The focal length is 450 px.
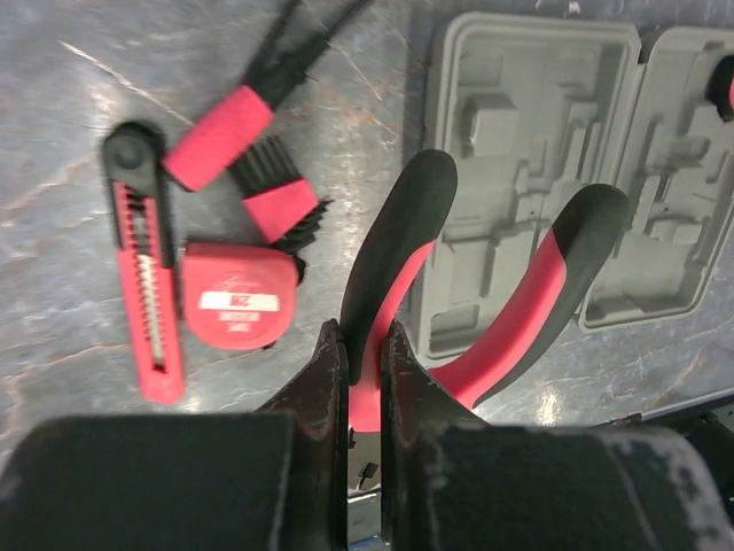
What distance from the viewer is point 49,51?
0.614ft

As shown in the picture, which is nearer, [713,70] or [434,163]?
[434,163]

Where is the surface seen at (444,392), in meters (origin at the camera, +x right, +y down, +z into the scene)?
(0.014, 0.023, 0.090)

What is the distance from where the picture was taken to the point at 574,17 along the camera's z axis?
251mm

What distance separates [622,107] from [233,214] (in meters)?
0.233

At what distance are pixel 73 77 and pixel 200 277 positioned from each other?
103 millimetres

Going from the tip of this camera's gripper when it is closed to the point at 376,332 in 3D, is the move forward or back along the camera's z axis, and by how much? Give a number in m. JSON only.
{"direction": "back", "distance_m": 0.026}

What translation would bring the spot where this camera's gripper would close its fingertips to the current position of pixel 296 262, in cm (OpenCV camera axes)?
(-4.2, -2.8, 10.6)

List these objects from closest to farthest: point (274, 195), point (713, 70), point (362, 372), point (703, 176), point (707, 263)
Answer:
point (362, 372) → point (274, 195) → point (713, 70) → point (703, 176) → point (707, 263)

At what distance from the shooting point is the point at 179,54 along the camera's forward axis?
202 mm

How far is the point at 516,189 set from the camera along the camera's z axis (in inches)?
10.89

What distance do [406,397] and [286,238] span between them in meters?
0.179

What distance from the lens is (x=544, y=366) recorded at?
0.375m

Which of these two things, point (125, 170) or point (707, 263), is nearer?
point (125, 170)

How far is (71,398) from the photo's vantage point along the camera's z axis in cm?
25.7

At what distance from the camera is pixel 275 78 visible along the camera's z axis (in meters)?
0.206

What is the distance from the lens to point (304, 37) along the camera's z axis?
0.703 ft

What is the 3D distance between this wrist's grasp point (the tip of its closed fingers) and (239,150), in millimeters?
117

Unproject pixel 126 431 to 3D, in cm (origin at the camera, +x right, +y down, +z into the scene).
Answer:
(-1.8, 1.1, 3.3)

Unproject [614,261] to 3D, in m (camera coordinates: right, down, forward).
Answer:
(0.186, -0.012, 0.346)

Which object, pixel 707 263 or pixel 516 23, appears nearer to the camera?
pixel 516 23

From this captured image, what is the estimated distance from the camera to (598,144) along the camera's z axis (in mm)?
271

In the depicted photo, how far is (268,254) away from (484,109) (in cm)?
13.7

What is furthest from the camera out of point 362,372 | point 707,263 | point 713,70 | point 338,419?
point 707,263

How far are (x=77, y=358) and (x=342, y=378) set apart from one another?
0.217m

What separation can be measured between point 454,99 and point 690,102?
0.197m

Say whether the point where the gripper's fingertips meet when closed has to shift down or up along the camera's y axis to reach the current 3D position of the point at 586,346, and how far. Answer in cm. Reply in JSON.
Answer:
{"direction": "down", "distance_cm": 3.9}
